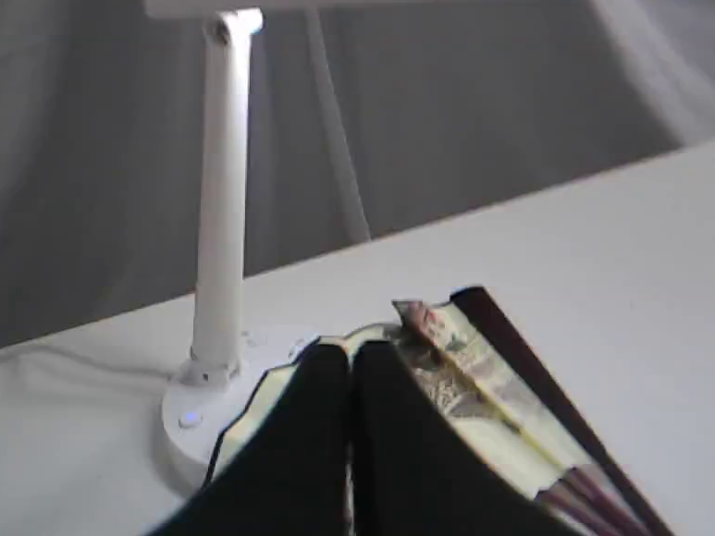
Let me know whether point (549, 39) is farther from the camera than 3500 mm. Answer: no
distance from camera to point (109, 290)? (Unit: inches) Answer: approx. 54.3 in
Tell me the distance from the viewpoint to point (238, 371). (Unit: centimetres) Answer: approx. 61.8 cm
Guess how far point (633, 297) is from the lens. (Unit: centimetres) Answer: approx. 70.9 cm
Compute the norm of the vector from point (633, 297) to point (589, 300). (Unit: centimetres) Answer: approx. 3.6 cm
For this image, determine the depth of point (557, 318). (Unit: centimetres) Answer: approx. 69.4 cm
